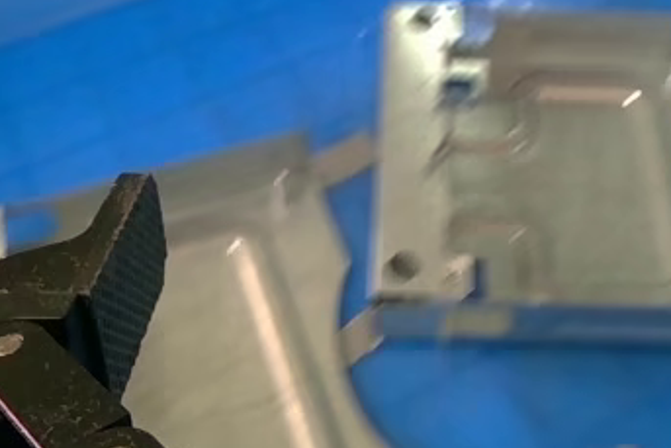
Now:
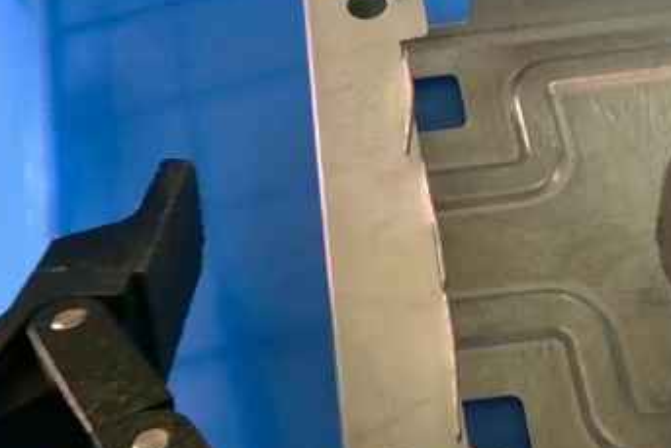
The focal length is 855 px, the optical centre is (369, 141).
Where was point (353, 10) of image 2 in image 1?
out of view
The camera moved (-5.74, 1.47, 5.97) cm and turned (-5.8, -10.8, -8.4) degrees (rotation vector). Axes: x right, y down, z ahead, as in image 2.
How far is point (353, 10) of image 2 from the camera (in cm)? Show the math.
In image 1: out of view, so can't triangulate
Depth ~ 16.0 cm
